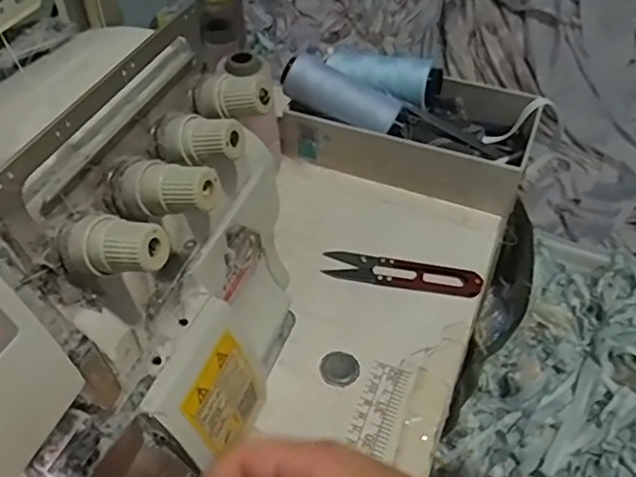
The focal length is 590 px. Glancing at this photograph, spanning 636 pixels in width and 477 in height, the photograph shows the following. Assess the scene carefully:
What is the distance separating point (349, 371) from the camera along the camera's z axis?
0.40 metres

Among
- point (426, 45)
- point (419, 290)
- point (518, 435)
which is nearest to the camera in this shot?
point (419, 290)

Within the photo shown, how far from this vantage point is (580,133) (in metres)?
1.93

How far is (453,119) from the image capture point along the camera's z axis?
0.56 metres

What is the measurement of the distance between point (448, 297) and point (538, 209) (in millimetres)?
1465

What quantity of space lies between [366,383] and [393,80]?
27.4 cm

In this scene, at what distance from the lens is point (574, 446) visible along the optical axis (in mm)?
774

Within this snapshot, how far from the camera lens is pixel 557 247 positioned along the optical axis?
42.78 inches

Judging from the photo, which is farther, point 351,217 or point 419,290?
point 351,217

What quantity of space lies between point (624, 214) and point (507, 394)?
1.17 meters

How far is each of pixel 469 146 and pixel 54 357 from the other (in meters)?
0.43

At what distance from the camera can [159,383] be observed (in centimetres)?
27.4

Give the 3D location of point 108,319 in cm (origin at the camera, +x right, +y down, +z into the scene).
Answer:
(-8.3, 3.2, 23.3)

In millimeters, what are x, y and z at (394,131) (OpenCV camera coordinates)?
(65, -91, 511)

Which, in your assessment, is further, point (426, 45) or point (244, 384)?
point (426, 45)

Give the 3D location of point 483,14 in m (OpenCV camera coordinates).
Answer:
(0.538, -0.732, 1.984)

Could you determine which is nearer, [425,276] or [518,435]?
[425,276]

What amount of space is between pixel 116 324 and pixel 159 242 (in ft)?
0.16

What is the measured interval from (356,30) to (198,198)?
194.3 cm

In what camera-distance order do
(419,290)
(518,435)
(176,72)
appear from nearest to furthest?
1. (176,72)
2. (419,290)
3. (518,435)

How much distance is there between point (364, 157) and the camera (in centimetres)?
52.3

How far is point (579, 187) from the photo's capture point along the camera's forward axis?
178.5 centimetres

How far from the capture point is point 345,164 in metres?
0.54
